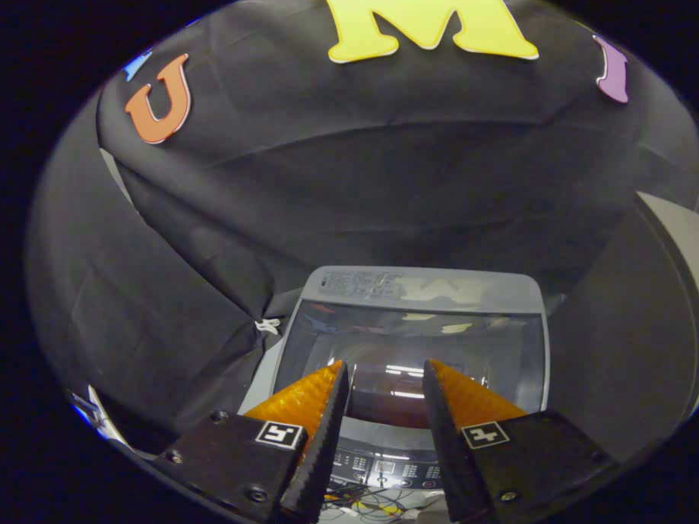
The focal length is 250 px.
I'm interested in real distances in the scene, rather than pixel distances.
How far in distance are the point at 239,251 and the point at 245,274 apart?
0.476 feet

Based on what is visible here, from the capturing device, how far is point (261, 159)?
514mm

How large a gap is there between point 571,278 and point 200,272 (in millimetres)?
1524

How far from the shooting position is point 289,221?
2.312 feet

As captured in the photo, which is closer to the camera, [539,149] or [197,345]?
[539,149]

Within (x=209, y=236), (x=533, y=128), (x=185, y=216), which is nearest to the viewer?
(x=533, y=128)

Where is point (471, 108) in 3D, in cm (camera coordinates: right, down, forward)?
(20.3, -32.6, 31.6)

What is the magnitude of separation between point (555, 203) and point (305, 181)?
640 mm

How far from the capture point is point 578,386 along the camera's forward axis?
0.155 meters

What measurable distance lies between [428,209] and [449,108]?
30.3 cm

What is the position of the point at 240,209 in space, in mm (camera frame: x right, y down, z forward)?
(-341, -181, 685)

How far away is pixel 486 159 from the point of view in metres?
0.405

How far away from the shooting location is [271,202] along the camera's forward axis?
641mm

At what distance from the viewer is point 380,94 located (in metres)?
0.335

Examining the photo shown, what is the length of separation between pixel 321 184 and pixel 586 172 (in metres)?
0.656

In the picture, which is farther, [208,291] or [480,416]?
[208,291]

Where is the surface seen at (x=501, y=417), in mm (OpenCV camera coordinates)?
(60, 76, 66)

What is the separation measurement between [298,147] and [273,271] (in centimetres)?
65.0

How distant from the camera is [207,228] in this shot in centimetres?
77.9

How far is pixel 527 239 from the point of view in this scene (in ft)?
1.912

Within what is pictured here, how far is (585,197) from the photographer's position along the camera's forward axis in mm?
383

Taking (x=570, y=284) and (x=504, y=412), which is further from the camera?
(x=570, y=284)

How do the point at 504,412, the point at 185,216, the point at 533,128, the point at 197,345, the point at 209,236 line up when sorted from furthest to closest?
1. the point at 197,345
2. the point at 209,236
3. the point at 185,216
4. the point at 533,128
5. the point at 504,412
